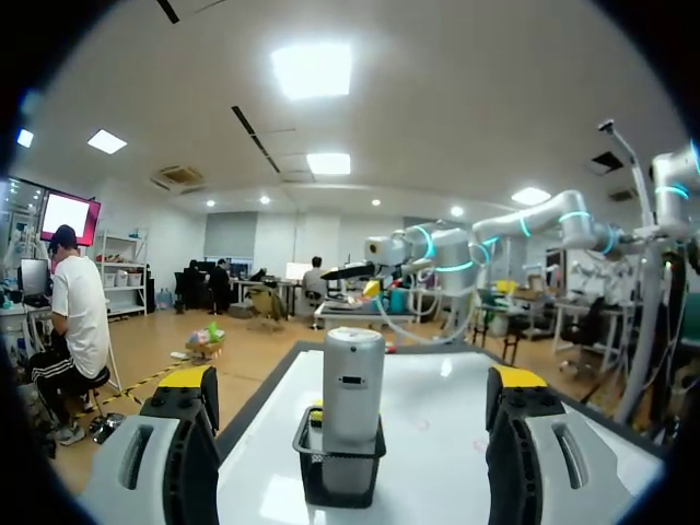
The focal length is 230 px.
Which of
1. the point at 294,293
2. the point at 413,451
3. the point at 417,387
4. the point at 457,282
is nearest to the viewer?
the point at 413,451

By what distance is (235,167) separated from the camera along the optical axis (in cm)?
306.5

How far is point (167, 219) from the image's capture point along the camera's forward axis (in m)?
3.79

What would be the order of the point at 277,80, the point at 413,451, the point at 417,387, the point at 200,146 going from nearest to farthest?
the point at 413,451
the point at 417,387
the point at 277,80
the point at 200,146

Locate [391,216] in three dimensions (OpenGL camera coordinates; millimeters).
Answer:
(811, 1257, -5178)

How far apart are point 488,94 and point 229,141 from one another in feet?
9.69

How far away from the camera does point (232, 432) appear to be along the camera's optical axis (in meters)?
0.24

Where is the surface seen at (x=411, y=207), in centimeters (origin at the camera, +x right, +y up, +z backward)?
(119.8, 135.6, -472.3)

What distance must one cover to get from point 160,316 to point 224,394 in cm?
311.2

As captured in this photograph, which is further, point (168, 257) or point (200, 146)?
point (168, 257)

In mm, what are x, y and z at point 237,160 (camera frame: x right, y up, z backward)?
(-1750, 1645, -2842)

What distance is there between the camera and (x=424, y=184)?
3644 millimetres

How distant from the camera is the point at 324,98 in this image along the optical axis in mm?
1746

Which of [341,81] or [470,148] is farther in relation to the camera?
[470,148]

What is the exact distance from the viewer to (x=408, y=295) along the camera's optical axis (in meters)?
1.73

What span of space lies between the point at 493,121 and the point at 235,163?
3.49 m

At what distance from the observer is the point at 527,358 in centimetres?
230.4

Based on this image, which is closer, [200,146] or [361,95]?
[361,95]

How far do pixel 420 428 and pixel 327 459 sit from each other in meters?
0.23

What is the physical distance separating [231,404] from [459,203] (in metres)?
4.81

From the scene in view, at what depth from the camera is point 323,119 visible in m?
2.09

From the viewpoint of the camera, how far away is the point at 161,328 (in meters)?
2.55

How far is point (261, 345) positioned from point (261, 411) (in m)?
2.80
